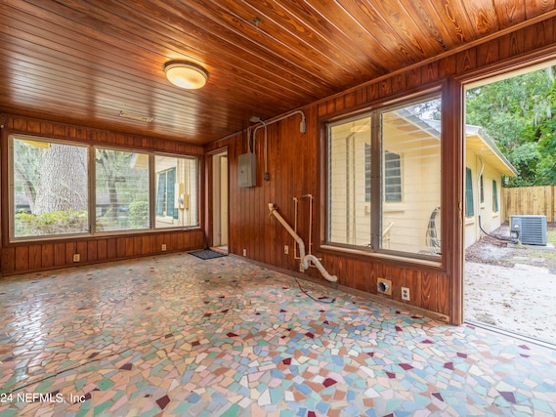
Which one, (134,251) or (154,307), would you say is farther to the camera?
(134,251)

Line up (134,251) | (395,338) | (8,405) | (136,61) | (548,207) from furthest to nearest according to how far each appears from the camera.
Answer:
1. (548,207)
2. (134,251)
3. (136,61)
4. (395,338)
5. (8,405)

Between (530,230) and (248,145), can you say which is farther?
(530,230)

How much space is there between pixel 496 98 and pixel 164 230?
527 inches

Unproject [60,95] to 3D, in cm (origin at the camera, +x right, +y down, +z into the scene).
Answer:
(-266, -139, 327)

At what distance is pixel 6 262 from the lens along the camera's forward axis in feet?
12.9

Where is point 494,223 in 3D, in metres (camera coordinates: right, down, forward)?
(7.62, 0.51, 8.57)

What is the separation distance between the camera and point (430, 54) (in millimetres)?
2225

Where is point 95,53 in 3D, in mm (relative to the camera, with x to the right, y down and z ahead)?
(-1612, -1379, 2351)

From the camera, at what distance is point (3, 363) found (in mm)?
1789

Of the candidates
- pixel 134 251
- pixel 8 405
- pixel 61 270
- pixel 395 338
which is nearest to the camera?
pixel 8 405

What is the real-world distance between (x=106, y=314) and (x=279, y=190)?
8.29 feet

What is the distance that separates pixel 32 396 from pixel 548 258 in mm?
6994

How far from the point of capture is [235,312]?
251 cm

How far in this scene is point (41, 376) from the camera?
1647mm

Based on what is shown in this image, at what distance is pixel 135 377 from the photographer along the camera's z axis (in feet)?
5.30

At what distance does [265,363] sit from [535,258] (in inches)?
222

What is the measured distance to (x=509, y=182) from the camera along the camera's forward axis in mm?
10680

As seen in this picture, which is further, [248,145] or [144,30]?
[248,145]

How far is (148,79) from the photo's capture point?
2.85 metres

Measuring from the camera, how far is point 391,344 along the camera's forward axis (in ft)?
6.23

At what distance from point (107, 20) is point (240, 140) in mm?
2898

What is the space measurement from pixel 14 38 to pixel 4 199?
2834 mm
